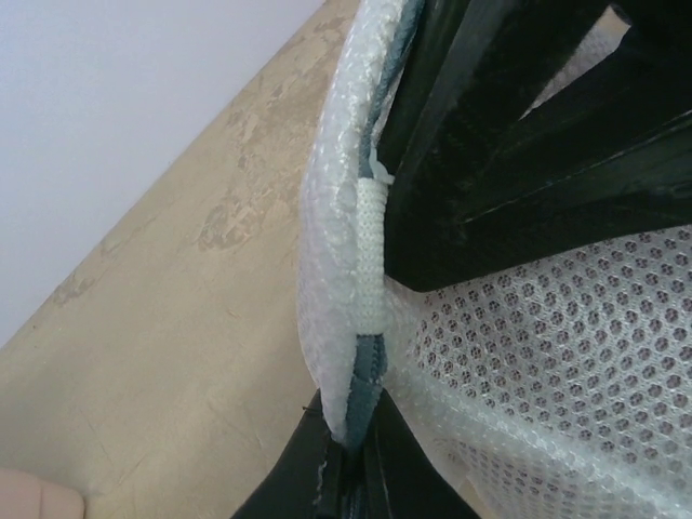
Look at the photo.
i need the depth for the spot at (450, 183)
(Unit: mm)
65 mm
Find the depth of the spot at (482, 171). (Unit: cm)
6.3 cm
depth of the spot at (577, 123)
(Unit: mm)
72 mm
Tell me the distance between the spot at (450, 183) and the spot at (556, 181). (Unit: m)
0.019 m
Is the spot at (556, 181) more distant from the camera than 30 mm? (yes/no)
yes
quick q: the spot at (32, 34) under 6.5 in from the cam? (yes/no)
no
